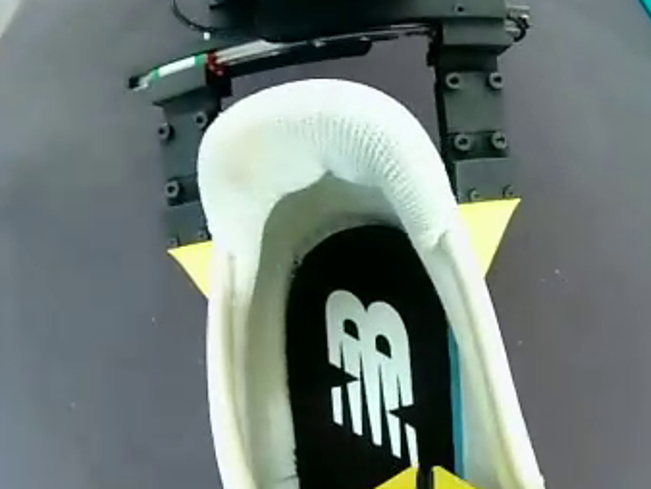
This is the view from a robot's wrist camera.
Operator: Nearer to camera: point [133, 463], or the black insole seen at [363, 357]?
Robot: black insole seen at [363, 357]
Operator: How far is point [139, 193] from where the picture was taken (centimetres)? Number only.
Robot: 20.7
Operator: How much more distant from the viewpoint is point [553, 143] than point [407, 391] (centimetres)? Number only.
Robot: 6.6
